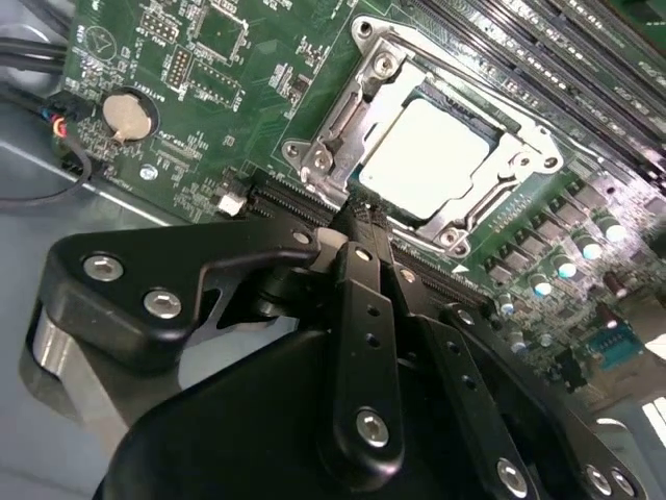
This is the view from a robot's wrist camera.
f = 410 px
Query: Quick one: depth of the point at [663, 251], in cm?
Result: 19.1 cm
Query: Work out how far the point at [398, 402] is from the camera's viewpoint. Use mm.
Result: 70 mm
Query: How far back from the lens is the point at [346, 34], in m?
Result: 0.150 m
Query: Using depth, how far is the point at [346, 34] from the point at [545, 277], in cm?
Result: 14.8 cm
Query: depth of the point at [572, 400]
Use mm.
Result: 231 mm
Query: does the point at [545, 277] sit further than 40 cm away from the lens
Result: no
